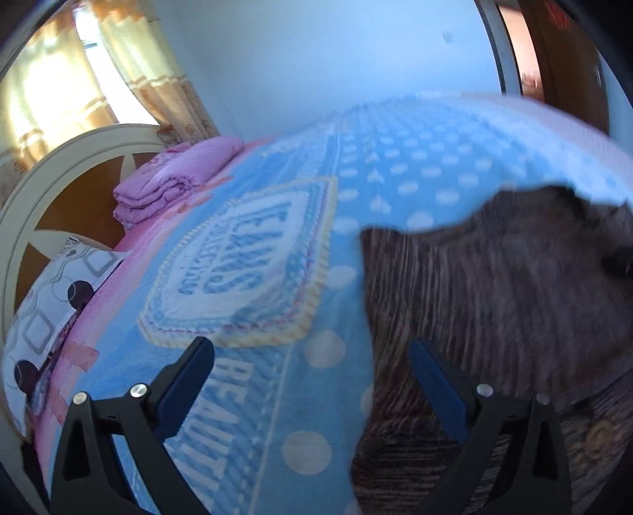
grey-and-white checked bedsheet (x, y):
not in the image
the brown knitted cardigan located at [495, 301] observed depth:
13 centimeters
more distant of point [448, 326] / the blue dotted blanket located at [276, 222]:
the blue dotted blanket located at [276, 222]
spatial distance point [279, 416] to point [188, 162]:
90 centimeters
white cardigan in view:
nope
